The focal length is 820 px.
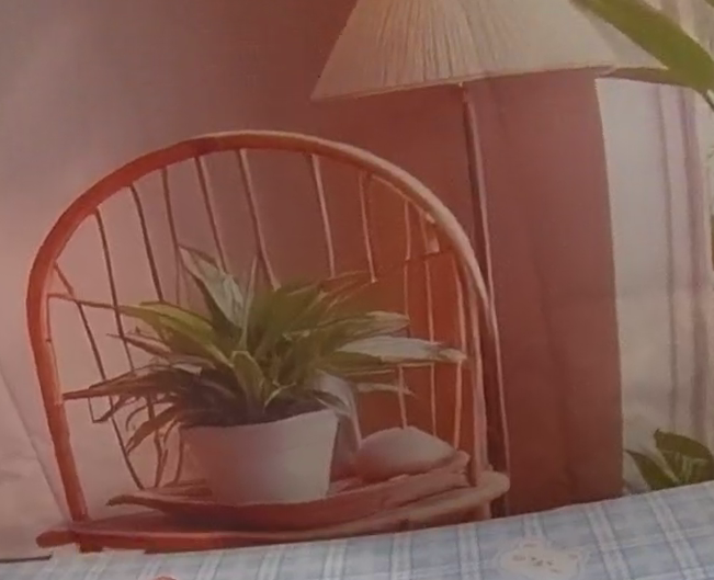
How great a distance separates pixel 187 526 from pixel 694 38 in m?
0.64

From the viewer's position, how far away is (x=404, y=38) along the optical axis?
62.6cm

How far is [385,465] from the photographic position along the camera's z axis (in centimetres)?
74.0

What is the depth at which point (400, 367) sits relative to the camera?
28.09 inches

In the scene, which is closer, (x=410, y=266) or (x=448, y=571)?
(x=448, y=571)

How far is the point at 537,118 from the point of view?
0.65 metres

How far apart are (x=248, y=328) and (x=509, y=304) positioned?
8.84 inches

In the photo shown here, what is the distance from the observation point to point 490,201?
667 mm

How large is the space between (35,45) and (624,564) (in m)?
0.61

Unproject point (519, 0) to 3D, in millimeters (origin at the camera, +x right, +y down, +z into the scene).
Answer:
(132, -231, 616)

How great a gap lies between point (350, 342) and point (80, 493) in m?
0.31

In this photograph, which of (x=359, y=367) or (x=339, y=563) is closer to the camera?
(x=339, y=563)

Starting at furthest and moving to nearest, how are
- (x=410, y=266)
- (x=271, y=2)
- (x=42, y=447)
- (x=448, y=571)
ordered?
1. (x=42, y=447)
2. (x=410, y=266)
3. (x=271, y=2)
4. (x=448, y=571)

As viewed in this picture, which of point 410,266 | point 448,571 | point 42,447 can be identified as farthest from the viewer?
point 42,447

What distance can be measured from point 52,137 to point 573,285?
45.7 cm

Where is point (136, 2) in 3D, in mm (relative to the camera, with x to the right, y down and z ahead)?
(-170, -237, 621)

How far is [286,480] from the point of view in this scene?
73.9cm

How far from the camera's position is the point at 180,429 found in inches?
28.75

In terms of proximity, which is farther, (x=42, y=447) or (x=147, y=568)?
(x=42, y=447)

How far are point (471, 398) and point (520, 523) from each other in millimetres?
141

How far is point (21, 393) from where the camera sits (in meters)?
0.72

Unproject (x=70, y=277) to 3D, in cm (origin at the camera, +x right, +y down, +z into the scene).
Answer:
(-24.8, -1.4, 68.9)

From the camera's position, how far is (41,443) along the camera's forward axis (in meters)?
0.74
